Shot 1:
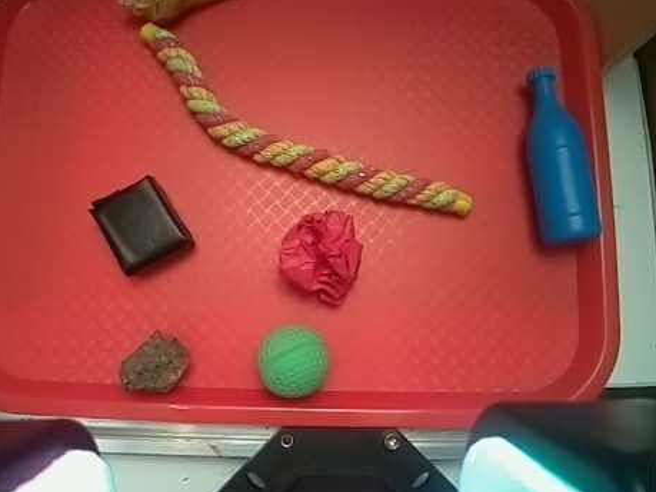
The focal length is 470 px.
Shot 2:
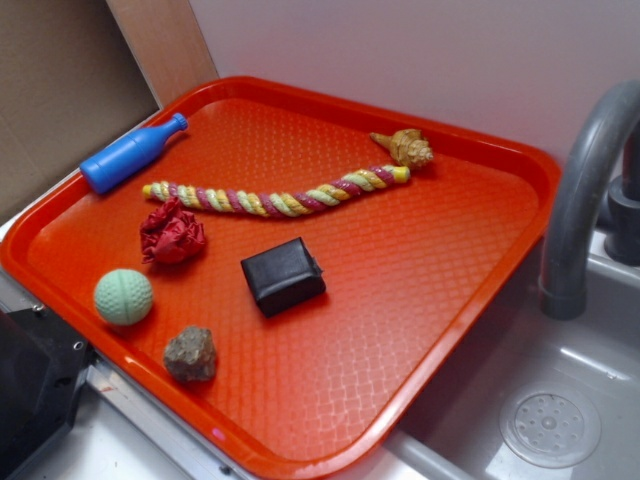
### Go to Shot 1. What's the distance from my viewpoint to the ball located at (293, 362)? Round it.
Somewhere near 26 cm.

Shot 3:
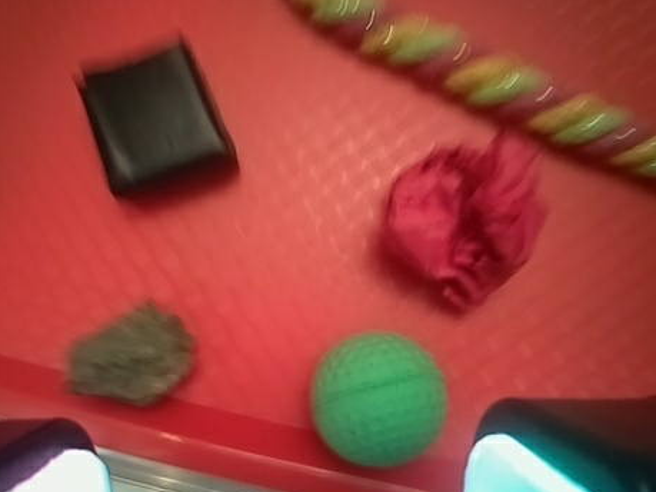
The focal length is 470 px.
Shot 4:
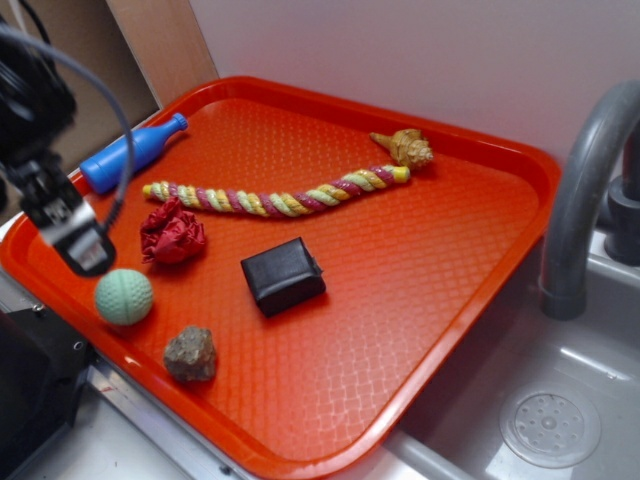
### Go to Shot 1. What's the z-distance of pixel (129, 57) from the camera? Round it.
Around 30 cm.

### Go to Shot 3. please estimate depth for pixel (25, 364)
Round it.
It's 16 cm away.

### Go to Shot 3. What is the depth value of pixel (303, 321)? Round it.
Maybe 17 cm.

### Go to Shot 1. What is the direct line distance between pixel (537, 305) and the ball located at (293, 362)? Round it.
Approximately 16 cm.

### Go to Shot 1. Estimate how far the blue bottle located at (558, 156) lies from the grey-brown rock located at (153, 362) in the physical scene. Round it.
Approximately 27 cm.

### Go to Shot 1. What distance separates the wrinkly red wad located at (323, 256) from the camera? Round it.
Looks like 27 cm.

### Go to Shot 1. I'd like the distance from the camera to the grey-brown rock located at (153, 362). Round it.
Depth: 26 cm.

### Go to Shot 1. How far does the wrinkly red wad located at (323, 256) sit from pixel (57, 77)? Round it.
About 21 cm, straight-line.

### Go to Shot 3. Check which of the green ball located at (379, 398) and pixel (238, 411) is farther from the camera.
It's pixel (238, 411).

